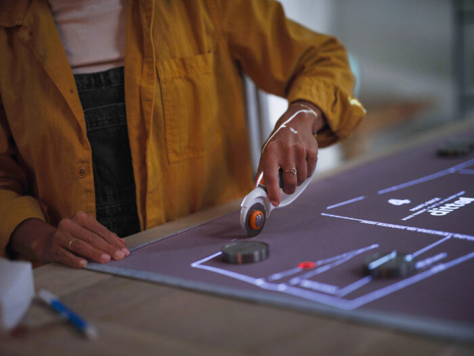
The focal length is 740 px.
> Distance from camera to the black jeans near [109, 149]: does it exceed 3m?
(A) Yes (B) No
B
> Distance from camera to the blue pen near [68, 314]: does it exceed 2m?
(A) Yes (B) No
B
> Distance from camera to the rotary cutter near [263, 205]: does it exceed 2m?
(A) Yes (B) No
B
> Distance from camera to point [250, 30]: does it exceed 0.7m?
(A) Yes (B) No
A
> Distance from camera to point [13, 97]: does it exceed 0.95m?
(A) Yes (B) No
A
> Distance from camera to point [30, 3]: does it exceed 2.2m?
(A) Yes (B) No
B
